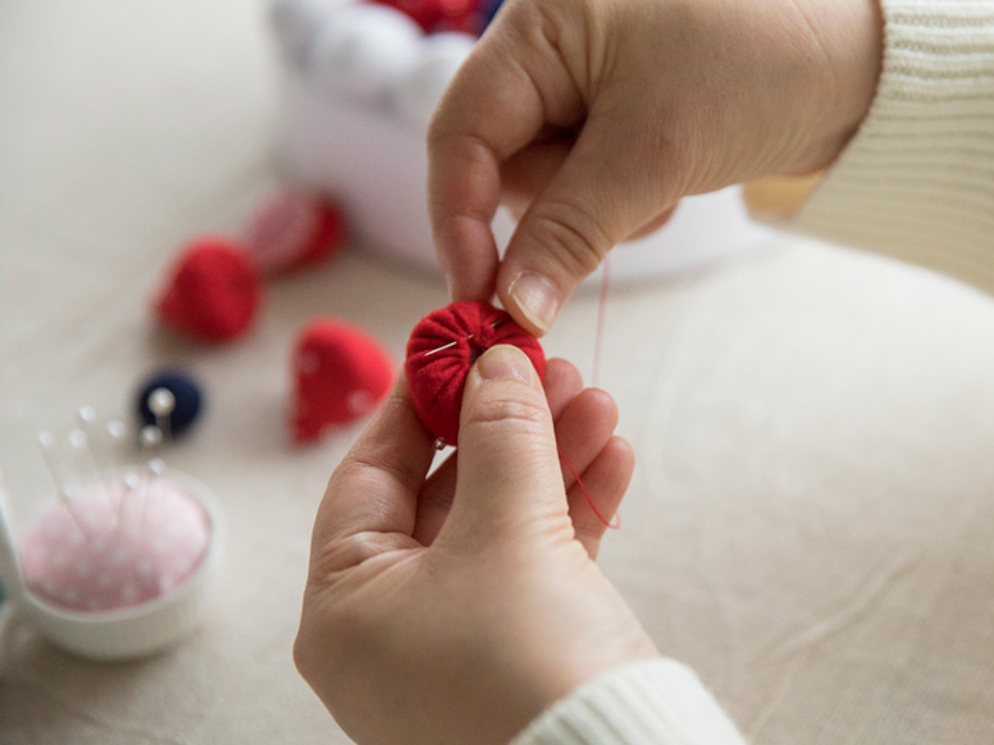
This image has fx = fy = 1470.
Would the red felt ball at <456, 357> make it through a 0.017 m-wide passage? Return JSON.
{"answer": false}

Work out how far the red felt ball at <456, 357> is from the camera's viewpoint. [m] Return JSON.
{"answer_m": 0.39}

